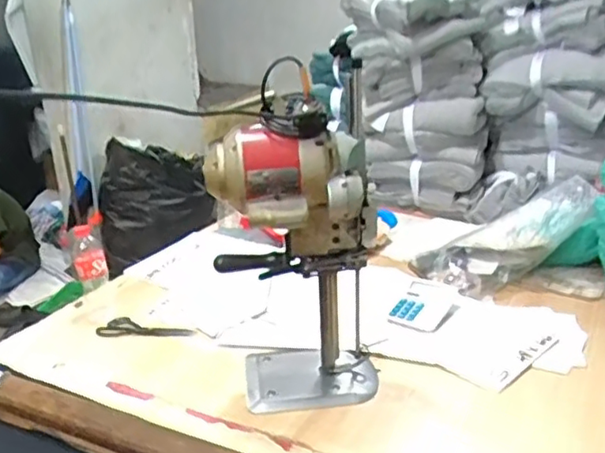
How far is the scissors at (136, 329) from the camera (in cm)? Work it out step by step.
Edge pixels: (95, 331), (195, 331)
True size across the view ≈ 22.7 cm
Size in pixels = 195 - 95 = 100 px
Focal length ≈ 630 px
Distance from the camera = focal length × true size / size in pixels = 630 × 22.7 / 100 = 143.0 cm
